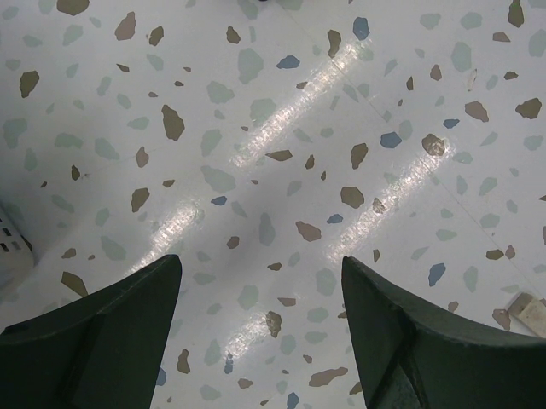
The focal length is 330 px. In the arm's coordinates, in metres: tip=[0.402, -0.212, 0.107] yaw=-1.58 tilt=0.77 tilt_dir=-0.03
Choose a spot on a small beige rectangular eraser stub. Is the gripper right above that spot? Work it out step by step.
Small beige rectangular eraser stub: pixel (527, 308)
Spot straight below the gripper: (263, 231)
Offset right in the picture ≈ 0.198 m
Offset up in the picture ≈ -0.058 m
Picture right, in the arm's axes = (cos(yaw), sin(yaw)) = (cos(-1.58), sin(-1.58)) = (-0.009, -1.000)
Picture up, in the arm's axes = (-sin(yaw), cos(yaw)) = (1.000, -0.009)
Move = offset right × picture right + offset up × picture up = 0.198 × (-0.009, -1.000) + (-0.058) × (1.000, -0.009) = (-0.060, -0.197) m
Goal = tip + move = (0.402, -0.212) + (-0.060, -0.197) = (0.342, -0.409) m
Distance to move = √((-0.060)² + (-0.197)²) = 0.206 m
Lined up (within 0.02 m)? 0.206 ≥ 0.02, so no
